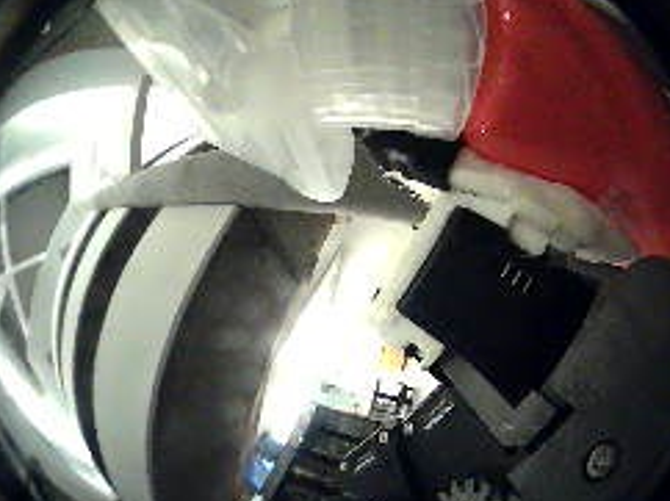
the surface at (186, 247) z-depth ... 1.69 m.
the surface at (217, 366) camera range ... 1.74 m.
the surface at (222, 175) distance from viewpoint ... 1.70 m.
